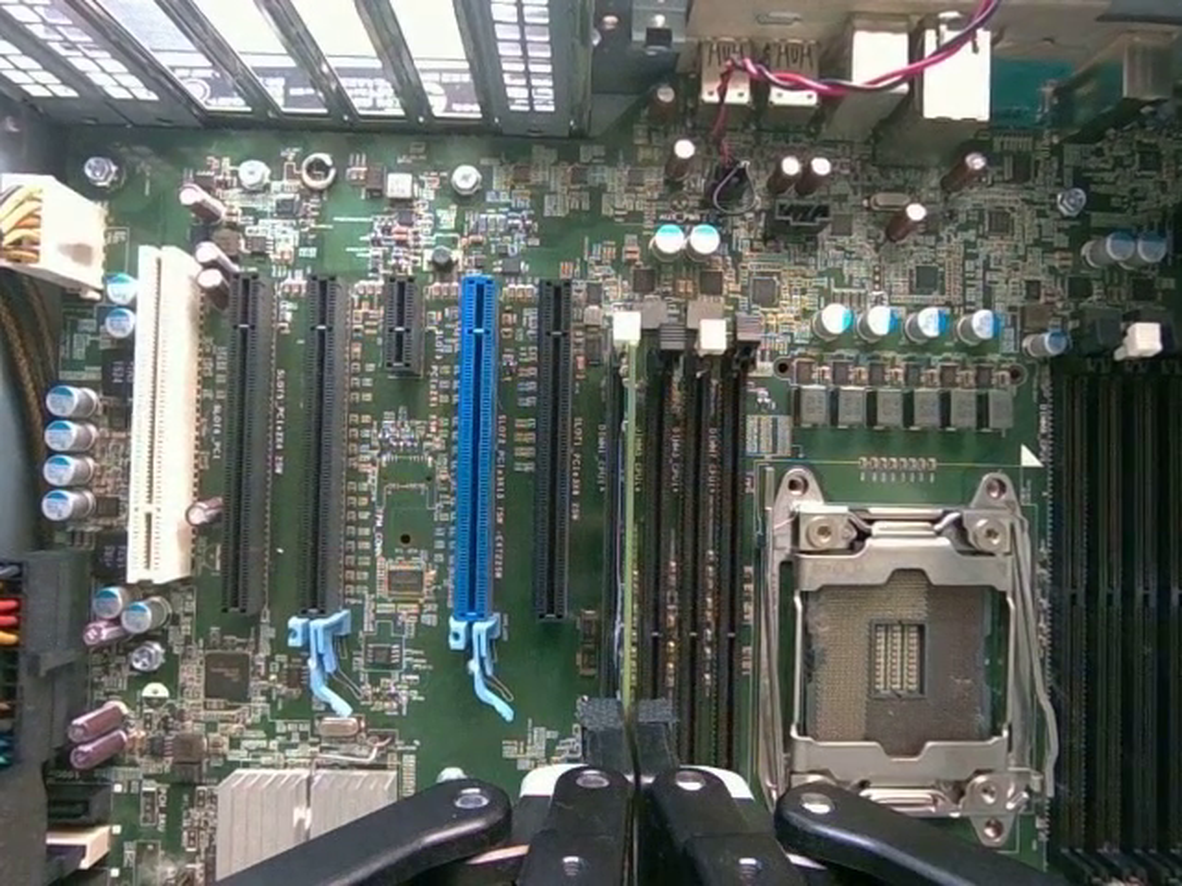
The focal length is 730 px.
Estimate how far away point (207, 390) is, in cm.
19.7
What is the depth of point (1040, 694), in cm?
19.5
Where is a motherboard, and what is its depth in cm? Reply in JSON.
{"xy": [477, 434], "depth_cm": 19.3}
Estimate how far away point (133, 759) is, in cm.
19.4
